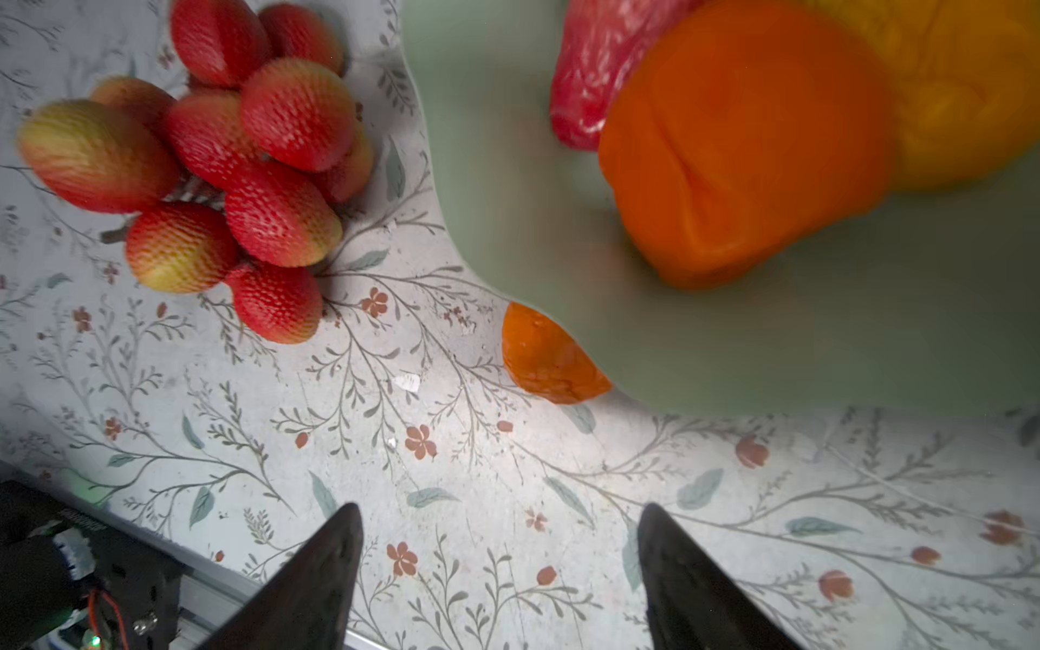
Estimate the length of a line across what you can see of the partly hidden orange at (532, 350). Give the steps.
Actual size ≈ 4.2 cm
Opposite edges: (503, 321), (584, 401)
Size in pixels = √((584 − 503)² + (401 − 321)²) = 114 px
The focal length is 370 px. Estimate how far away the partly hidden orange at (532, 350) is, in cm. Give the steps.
Distance from the camera = focal length × actual size / size in pixels = 370 × 4.2 / 114 = 13.6 cm
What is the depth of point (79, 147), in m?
0.12
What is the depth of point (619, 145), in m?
0.11
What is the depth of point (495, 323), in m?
0.18
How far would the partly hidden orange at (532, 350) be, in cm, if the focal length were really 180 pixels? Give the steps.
Distance from the camera = focal length × actual size / size in pixels = 180 × 4.2 / 114 = 6.6 cm
